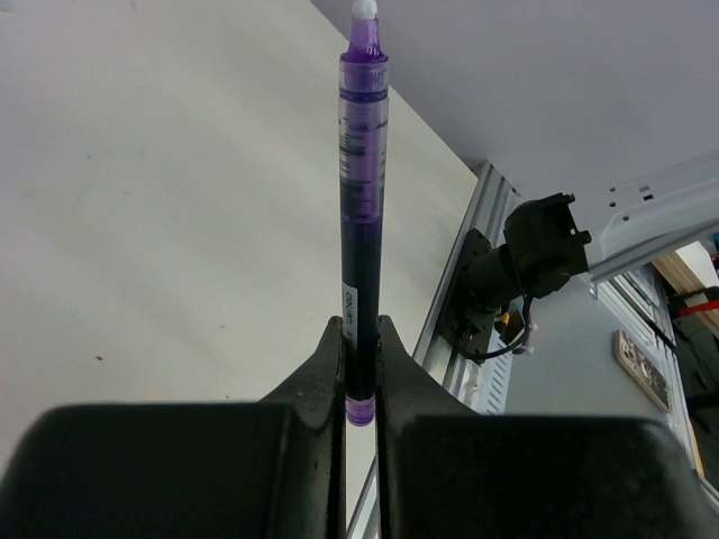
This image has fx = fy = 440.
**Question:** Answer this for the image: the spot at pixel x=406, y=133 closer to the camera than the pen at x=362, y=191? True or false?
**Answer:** False

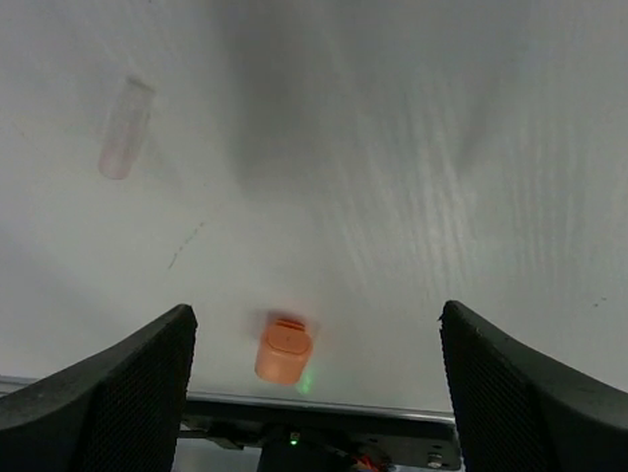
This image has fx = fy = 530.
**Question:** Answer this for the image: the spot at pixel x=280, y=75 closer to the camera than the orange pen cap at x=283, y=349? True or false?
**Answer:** True

